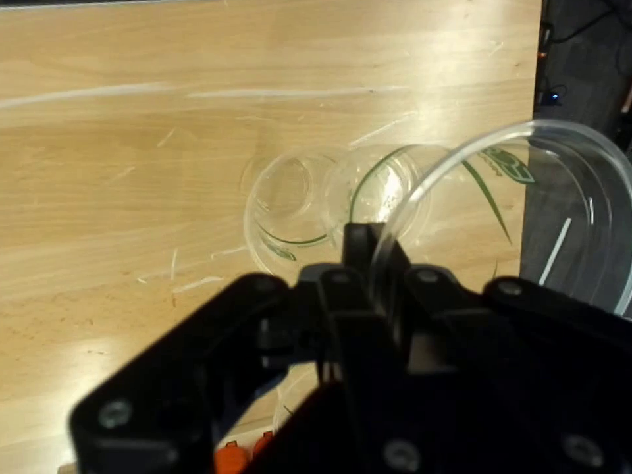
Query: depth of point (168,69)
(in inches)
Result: 13.5 in
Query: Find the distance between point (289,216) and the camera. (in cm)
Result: 39.6 cm
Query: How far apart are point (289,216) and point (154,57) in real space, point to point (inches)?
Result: 6.2 in
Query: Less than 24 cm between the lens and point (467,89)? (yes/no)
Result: no
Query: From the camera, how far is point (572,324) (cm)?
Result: 11.0 cm
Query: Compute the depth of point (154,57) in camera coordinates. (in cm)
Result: 34.0 cm
